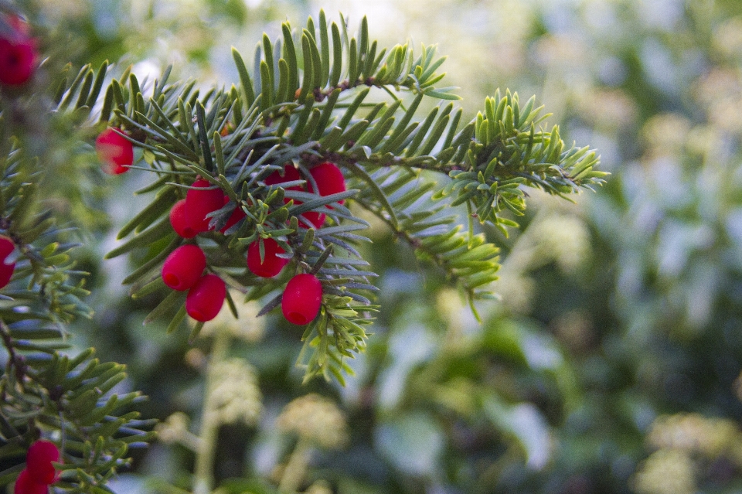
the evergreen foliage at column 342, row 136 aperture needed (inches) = 3.3
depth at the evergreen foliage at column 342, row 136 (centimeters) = 19.3
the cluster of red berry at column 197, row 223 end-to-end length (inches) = 2.3
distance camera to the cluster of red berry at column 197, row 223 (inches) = 7.2
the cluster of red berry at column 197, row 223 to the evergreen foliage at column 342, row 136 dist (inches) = 1.5
